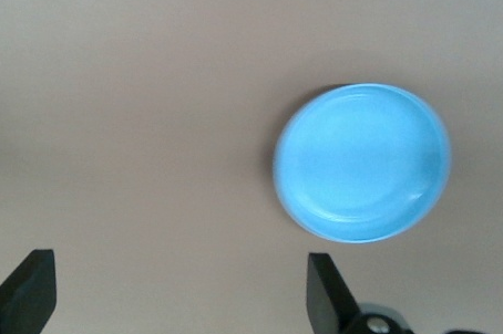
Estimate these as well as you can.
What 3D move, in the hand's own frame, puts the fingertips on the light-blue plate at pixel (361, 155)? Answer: right 19.1 cm, down 4.1 cm, forward 34.4 cm
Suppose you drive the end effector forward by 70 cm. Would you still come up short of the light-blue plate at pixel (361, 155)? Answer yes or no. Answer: no
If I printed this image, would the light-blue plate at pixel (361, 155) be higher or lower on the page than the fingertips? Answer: higher
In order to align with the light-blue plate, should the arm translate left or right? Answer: right
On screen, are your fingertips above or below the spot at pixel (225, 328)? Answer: above
